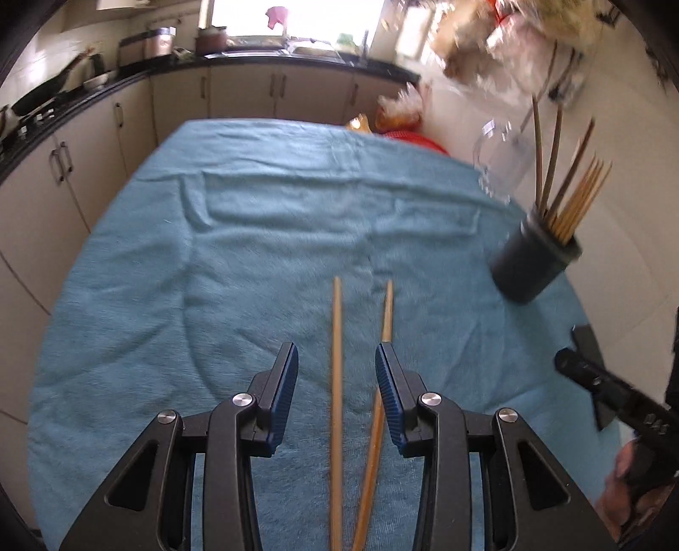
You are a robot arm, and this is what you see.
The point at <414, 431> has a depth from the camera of 2.6 inches.
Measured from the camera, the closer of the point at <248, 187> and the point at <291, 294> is the point at <291, 294>.
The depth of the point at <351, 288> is 8.6 inches.
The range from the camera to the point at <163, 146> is 12.2 inches.
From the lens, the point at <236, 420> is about 2.7 inches away.
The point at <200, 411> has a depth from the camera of 5.3 inches.
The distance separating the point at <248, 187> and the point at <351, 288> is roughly 6.7 inches.
